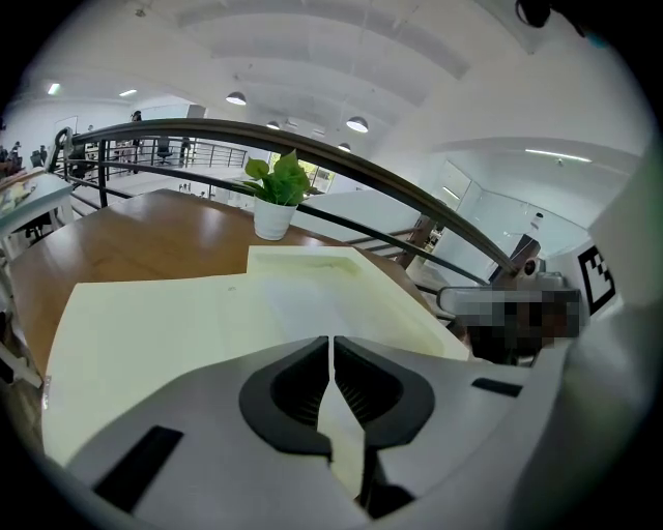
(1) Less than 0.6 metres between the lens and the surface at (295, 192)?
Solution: Yes.
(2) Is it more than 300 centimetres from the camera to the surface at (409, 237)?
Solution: No.
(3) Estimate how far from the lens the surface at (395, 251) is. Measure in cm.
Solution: 233.0
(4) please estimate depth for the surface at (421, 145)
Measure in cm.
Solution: 243.8
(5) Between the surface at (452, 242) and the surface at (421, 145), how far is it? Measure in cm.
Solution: 224.2
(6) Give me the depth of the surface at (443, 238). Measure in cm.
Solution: 326.3
